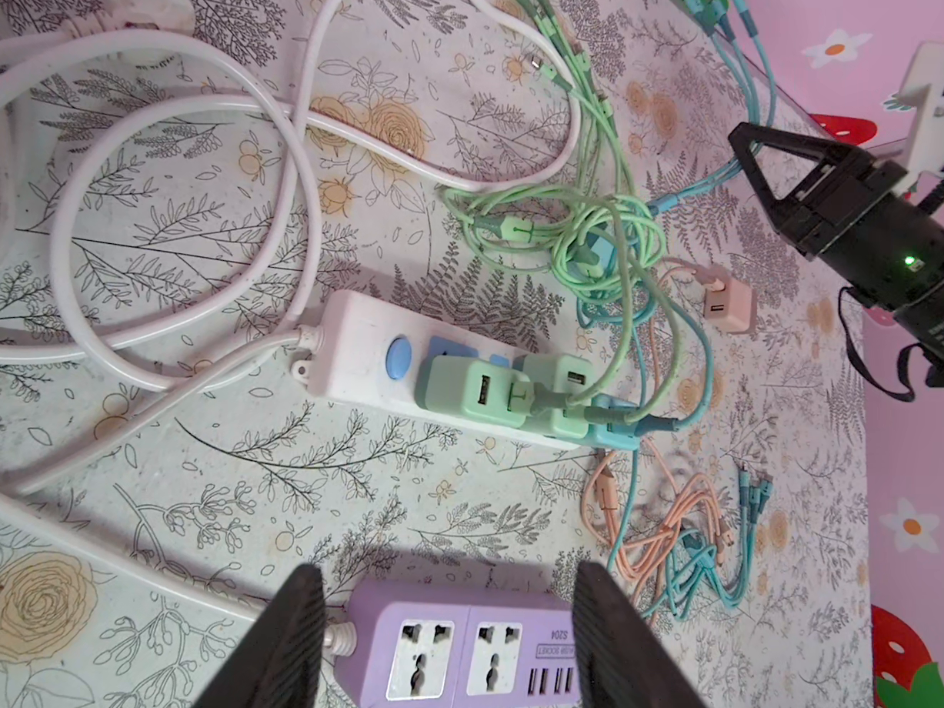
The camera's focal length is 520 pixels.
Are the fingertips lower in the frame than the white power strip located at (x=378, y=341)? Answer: Yes.
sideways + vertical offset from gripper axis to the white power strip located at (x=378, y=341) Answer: It's 1.5 in to the left and 2.0 in down in the gripper's frame.
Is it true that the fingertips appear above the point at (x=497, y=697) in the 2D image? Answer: Yes.
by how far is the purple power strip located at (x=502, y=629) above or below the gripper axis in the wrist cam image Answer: Go 7.8 in down.
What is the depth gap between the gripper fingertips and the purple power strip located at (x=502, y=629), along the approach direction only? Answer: 4.4 in more.
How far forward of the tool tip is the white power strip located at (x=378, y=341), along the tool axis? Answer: About 6.2 in along the axis.
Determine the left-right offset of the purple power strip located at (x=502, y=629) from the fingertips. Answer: About 1.0 in to the right.
